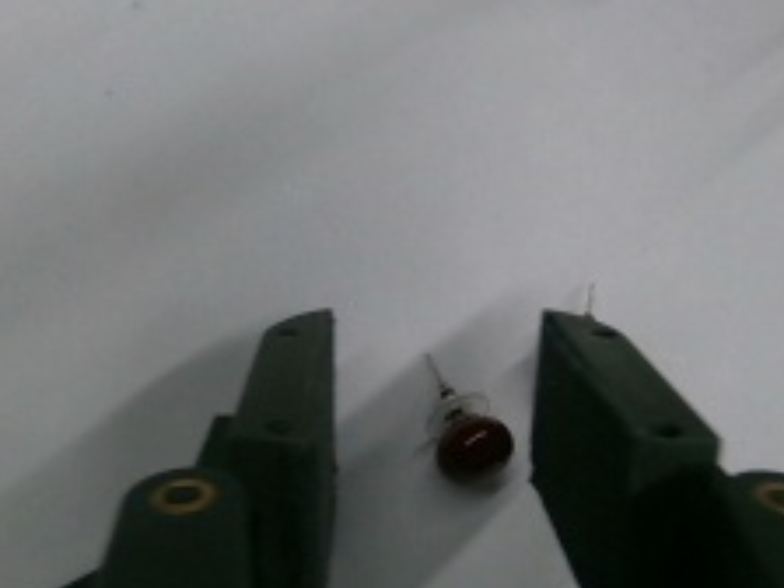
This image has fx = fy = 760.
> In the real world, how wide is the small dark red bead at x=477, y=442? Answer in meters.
Looks like 0.012m.
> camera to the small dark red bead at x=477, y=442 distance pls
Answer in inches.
4.7in.
